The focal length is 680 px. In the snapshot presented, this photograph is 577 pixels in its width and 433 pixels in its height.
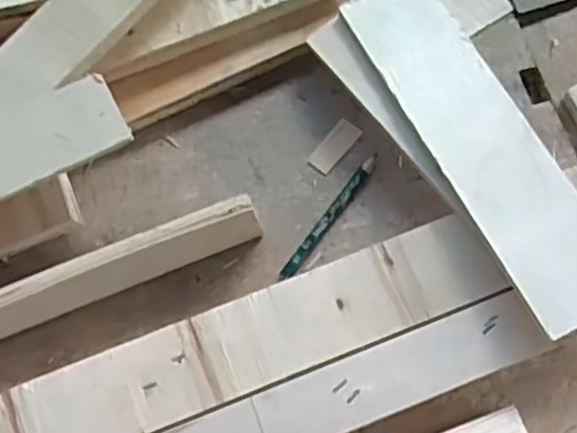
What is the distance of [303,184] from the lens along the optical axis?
429 mm

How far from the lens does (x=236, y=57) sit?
1.418 feet

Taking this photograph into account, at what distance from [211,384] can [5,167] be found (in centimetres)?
16.0

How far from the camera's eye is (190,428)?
1.213 feet

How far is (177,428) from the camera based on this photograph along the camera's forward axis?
1.213 feet

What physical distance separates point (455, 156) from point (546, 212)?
0.057m

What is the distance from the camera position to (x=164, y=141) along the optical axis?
445 millimetres

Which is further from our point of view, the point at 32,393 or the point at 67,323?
the point at 67,323

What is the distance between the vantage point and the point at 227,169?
435 mm

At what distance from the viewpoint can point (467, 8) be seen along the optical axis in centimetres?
44.6

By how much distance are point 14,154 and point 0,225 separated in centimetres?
4.8

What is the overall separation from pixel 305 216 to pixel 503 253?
0.126 metres

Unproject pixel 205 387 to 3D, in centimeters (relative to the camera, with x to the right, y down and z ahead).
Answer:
(-4.5, 9.2, 37.4)

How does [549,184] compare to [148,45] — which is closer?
[549,184]

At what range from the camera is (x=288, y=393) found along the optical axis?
370 mm

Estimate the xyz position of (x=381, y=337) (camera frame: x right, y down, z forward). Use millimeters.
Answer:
(51, 66, 371)

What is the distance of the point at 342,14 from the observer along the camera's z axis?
1.369 feet

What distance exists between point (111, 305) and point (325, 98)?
18.5cm

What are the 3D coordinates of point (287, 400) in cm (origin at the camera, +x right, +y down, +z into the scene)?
(-0.1, 9.9, 36.9)

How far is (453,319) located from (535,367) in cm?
6.6

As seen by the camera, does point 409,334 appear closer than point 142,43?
Yes
